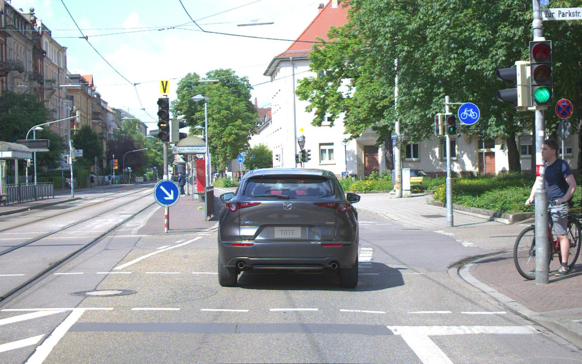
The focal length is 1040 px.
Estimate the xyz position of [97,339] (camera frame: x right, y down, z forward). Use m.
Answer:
(-1.70, 1.42, 9.18)

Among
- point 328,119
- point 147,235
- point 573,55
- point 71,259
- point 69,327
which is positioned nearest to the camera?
point 69,327

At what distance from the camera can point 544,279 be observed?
1358 centimetres

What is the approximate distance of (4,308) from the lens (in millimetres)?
11422

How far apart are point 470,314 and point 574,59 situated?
22.1 m

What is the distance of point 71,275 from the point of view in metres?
14.8

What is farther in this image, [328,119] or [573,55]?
[328,119]

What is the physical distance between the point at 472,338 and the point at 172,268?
7.17 metres

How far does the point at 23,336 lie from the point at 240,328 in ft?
6.51

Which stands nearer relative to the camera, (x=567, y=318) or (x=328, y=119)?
(x=567, y=318)

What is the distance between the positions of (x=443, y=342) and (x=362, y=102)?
63.5m

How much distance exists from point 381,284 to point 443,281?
96 centimetres

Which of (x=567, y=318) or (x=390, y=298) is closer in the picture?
(x=567, y=318)

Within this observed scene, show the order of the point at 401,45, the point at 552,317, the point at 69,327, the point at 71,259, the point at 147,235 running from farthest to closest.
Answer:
the point at 401,45 → the point at 147,235 → the point at 71,259 → the point at 552,317 → the point at 69,327

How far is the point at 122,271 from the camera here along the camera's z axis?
15204mm

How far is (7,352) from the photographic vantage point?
27.9 ft

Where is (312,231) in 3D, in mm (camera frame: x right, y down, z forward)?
(288, 627, 12423)

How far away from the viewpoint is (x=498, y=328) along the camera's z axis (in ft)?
32.9

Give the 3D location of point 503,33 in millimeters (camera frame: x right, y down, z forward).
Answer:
(6392, -4281, 30907)

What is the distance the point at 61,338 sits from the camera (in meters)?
9.16

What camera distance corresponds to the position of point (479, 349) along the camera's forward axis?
353 inches

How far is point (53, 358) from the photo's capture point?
822cm

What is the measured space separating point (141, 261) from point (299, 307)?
597 cm
